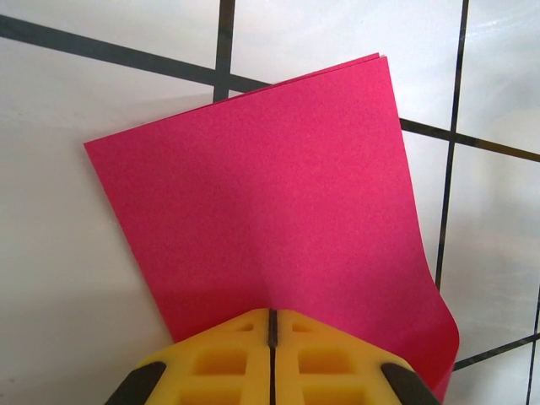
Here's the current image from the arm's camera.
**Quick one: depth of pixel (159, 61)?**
Approximately 75 mm.

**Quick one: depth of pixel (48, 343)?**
Approximately 69 mm.

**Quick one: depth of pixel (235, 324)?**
Approximately 81 mm.

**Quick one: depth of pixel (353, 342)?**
Approximately 72 mm.

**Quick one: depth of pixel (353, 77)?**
Approximately 102 mm.

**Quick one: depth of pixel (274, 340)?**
Approximately 75 mm.

